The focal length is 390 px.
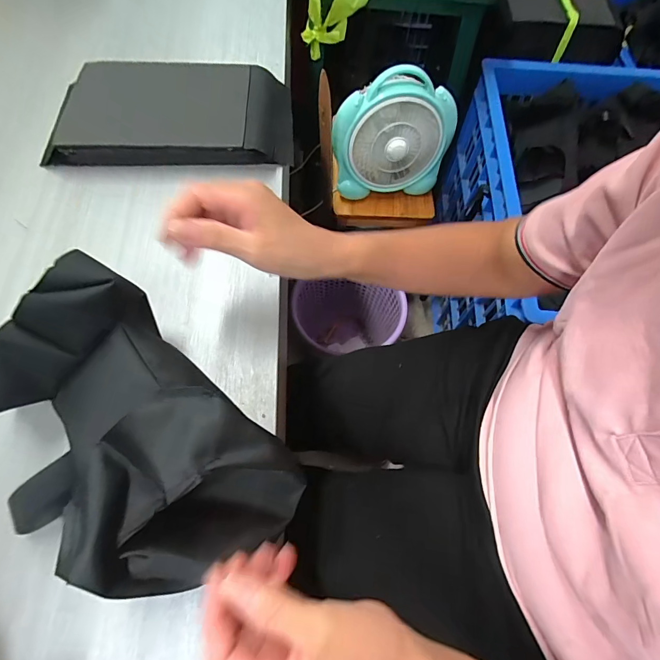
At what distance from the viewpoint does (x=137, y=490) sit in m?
0.267

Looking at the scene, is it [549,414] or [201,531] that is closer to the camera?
[201,531]

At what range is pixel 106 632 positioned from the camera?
0.968 ft

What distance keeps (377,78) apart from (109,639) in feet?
2.647

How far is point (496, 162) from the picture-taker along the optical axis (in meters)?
0.756

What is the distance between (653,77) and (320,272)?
3.009 feet

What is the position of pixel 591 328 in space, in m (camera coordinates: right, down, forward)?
(0.180, -0.001, 0.270)

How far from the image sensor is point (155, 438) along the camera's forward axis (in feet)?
0.909

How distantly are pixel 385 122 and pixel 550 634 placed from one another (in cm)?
78.9

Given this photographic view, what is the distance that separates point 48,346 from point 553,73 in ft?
3.415

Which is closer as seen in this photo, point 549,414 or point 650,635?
point 650,635

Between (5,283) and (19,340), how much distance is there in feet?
0.591

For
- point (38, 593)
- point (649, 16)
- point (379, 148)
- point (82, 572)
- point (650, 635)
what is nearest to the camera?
point (650, 635)

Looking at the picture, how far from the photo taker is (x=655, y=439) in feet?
0.725

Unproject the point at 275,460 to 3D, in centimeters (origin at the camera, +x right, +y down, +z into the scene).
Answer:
(-4.2, 10.0, 30.1)

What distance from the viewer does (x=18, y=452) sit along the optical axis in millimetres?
347

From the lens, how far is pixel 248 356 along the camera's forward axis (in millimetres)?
388

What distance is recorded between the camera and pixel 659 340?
227 mm

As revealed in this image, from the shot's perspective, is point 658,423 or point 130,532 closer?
point 658,423

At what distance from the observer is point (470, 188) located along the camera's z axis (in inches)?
35.56

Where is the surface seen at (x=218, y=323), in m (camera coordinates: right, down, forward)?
(-0.115, -0.007, 0.402)

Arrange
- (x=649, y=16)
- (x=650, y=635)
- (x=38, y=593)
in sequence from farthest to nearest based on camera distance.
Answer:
(x=649, y=16) → (x=38, y=593) → (x=650, y=635)

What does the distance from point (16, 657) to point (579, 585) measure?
39.7 centimetres
